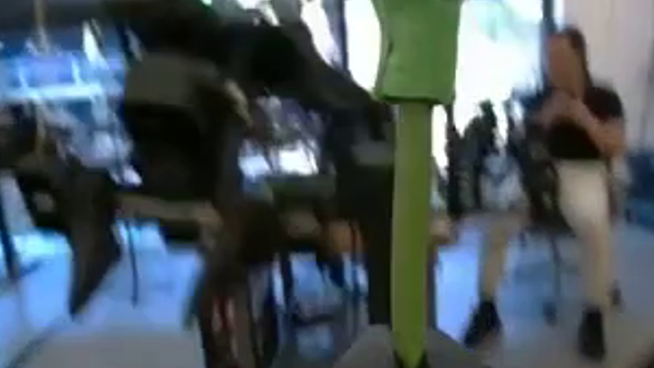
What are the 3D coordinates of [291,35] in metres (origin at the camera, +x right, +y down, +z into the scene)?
(-0.025, -0.101, 0.499)

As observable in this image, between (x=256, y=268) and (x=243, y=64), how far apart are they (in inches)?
5.19

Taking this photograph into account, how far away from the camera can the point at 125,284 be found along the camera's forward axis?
14.480 ft

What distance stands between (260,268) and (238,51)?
0.451ft

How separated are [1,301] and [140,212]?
4.183m

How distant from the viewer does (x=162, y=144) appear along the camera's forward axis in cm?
39.7

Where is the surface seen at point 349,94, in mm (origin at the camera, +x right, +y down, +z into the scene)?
(19, -73, 592)

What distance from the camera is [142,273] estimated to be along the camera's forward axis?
458.5 cm

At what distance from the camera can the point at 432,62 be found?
88 millimetres

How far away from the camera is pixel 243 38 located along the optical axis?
44.8cm

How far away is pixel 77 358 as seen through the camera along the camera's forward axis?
130.33 inches

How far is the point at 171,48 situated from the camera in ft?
1.355

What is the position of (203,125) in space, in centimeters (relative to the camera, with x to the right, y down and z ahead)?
(-6.7, -3.1, 39.0)

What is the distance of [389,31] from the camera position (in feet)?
0.289

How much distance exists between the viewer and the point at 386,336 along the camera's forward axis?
0.099 m
